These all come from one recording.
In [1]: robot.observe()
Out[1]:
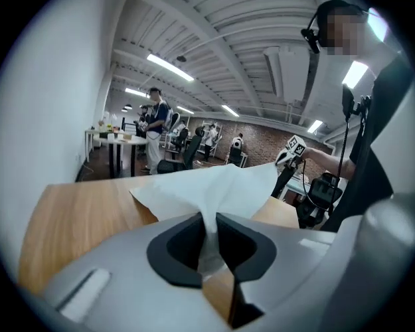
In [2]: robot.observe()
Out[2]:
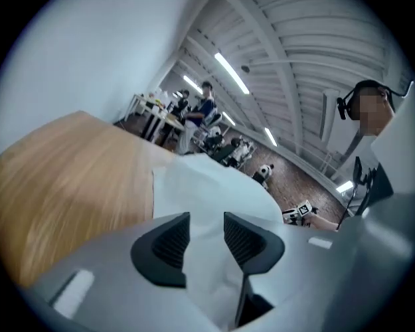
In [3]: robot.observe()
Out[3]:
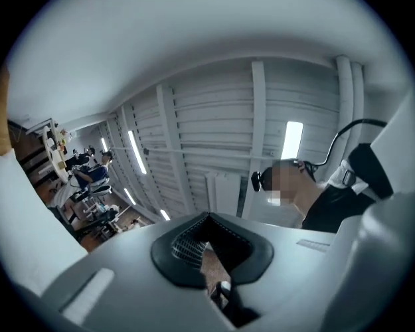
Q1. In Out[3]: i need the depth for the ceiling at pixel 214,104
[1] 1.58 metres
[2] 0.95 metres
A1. 1

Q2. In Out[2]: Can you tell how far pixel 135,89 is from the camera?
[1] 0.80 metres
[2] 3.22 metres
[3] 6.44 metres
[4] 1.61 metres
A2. 4

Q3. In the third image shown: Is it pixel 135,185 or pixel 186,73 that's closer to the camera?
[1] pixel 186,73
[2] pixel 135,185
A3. 1

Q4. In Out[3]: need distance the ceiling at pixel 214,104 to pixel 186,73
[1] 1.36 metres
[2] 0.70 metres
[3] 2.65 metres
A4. 2

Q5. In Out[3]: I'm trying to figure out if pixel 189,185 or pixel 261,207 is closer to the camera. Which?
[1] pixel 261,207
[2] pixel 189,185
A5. 1

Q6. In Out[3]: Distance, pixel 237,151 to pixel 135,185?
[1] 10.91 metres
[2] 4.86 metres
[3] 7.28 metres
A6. 2

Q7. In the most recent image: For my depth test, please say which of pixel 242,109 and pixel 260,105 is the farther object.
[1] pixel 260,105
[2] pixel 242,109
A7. 2

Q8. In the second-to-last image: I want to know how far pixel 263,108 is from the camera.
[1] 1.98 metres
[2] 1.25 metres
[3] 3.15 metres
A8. 3

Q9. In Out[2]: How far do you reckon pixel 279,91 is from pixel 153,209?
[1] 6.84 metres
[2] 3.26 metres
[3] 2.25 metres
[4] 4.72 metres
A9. 2

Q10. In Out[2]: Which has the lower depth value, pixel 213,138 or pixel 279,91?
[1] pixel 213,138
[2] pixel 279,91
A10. 2

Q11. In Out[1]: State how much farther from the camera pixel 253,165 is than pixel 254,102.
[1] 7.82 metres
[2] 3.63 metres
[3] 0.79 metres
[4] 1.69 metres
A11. 4

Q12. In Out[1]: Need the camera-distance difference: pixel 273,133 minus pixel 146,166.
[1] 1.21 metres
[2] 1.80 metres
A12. 2

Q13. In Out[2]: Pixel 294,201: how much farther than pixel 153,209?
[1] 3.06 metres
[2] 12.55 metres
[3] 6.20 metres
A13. 1

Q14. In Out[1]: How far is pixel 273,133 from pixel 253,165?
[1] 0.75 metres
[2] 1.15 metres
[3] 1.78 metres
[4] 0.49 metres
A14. 3

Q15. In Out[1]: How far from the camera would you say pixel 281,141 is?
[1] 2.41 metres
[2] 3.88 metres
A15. 2

